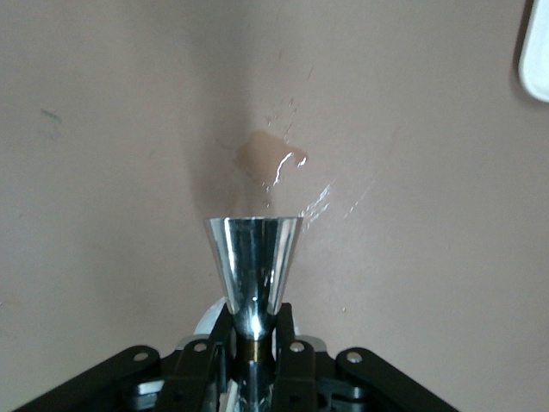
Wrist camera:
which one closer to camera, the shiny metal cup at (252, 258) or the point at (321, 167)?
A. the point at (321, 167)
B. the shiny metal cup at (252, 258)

B

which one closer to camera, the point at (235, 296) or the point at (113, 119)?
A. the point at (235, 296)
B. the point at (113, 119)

A

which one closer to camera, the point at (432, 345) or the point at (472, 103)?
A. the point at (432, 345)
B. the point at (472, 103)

B

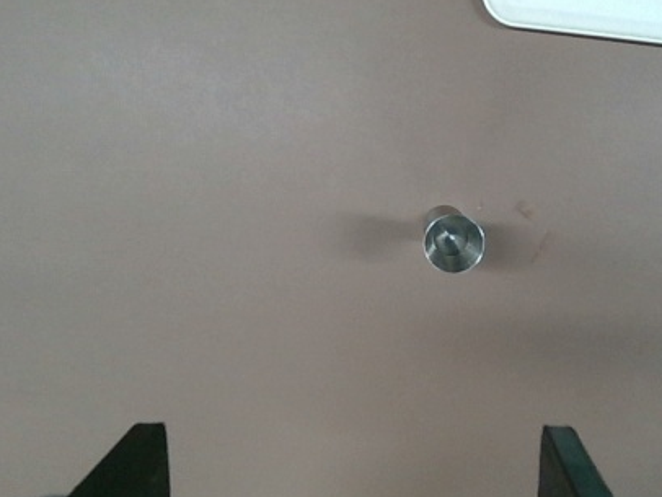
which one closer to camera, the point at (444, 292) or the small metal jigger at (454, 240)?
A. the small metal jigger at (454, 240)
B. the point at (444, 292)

A

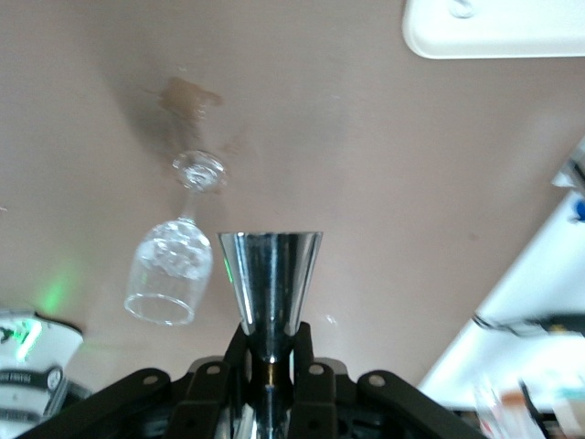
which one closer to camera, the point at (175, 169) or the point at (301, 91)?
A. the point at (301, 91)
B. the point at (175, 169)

A

